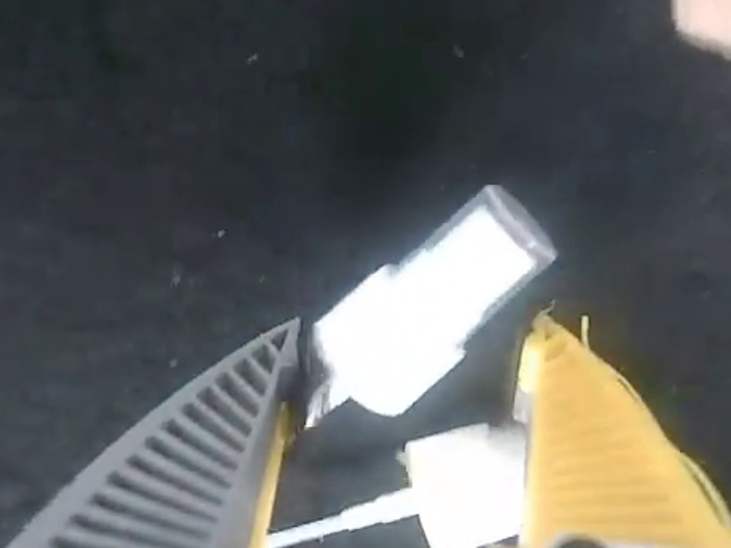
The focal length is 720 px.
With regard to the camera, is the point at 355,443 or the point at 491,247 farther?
the point at 355,443

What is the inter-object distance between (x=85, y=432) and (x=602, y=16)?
0.485ft

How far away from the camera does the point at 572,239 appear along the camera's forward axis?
0.469 ft

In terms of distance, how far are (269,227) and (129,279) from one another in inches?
1.37

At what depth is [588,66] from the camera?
0.426 feet

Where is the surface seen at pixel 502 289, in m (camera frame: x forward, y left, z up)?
(0.127, -0.024, -0.003)

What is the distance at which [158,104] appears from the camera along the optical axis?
0.14 m

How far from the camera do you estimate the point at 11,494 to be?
190 millimetres

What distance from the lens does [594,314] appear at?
148 millimetres

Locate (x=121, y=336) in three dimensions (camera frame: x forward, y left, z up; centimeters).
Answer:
(16.7, 5.5, -1.4)

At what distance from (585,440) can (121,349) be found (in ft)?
0.35

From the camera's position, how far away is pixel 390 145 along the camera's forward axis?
0.462 feet

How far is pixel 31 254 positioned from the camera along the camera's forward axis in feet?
0.53

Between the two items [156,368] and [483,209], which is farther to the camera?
[156,368]

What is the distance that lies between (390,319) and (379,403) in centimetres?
1.5

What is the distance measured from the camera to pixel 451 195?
143 millimetres

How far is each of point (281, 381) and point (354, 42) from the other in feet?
0.21

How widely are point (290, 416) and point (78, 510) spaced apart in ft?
0.14

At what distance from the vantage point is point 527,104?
0.13 m

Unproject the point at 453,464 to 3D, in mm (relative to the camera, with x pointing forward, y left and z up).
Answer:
(154, -18, -40)
